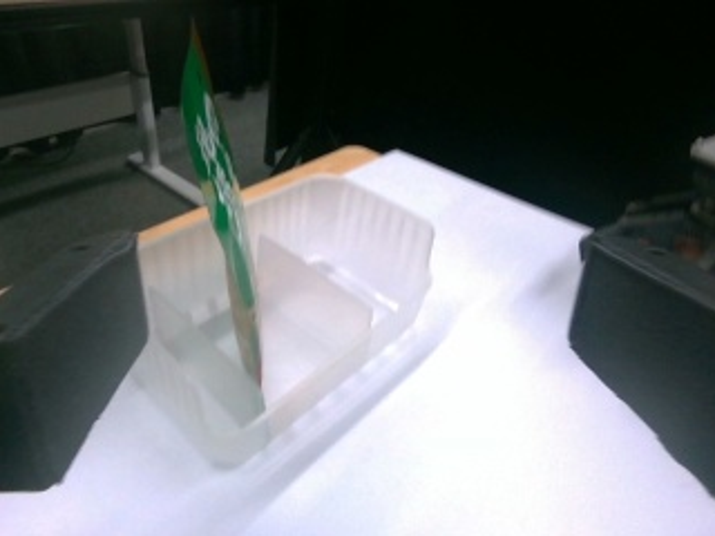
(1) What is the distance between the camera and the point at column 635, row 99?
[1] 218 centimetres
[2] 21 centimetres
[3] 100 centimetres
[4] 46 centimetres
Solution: 3
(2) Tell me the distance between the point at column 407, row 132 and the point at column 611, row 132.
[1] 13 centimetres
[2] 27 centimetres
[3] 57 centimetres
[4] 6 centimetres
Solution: 3
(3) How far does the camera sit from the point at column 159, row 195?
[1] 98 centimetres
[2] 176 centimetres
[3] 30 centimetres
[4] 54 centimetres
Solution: 2
